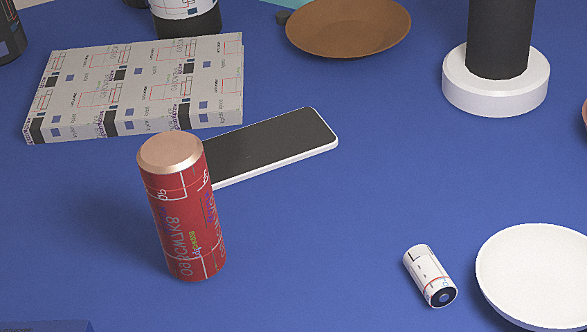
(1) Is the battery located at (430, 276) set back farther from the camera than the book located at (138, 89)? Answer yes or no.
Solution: No
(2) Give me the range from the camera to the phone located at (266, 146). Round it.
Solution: 31in
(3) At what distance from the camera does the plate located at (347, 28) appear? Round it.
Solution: 38in
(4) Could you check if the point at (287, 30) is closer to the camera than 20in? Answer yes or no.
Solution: No
